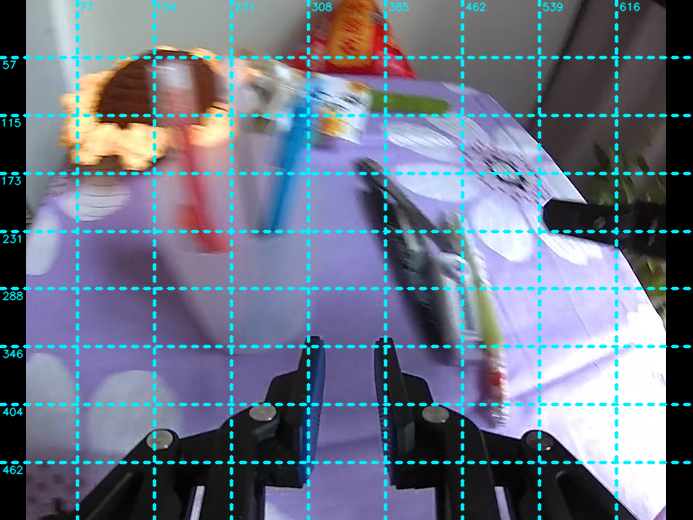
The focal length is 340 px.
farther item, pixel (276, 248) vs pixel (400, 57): pixel (400, 57)
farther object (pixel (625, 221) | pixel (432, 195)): pixel (432, 195)
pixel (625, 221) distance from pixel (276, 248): 0.138 m
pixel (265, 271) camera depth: 0.130 m
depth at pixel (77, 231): 0.215 m
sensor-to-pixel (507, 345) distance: 0.207 m
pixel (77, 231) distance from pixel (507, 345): 0.341 m
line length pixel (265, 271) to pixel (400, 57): 0.468 m
